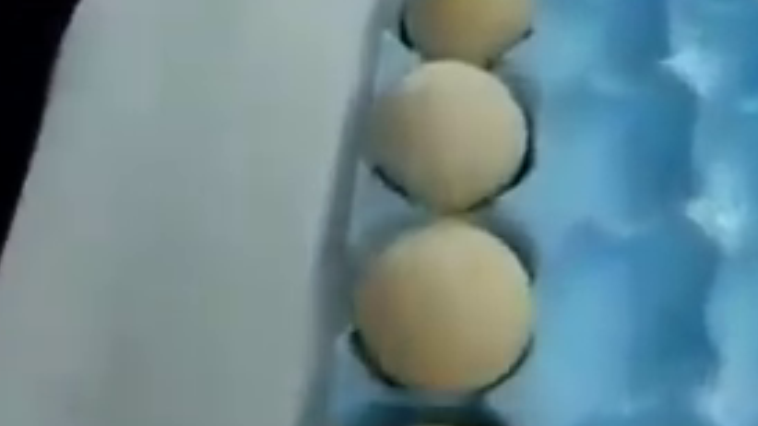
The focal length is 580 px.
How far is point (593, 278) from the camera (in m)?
0.145
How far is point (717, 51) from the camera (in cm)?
18.2
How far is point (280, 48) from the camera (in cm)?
21.7
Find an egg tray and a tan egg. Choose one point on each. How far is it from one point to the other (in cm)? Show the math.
Egg tray: at (687, 383), depth ≈ 12.8 cm
Tan egg: at (441, 305), depth ≈ 12.1 cm
Gap across the image ≈ 6.4 cm
Depth gap = 12.8 - 12.1 = 0.7 cm
Straight-line distance = √(gap across the image² + depth gap²) = √(6.4² + 0.7²) = 6.4 cm
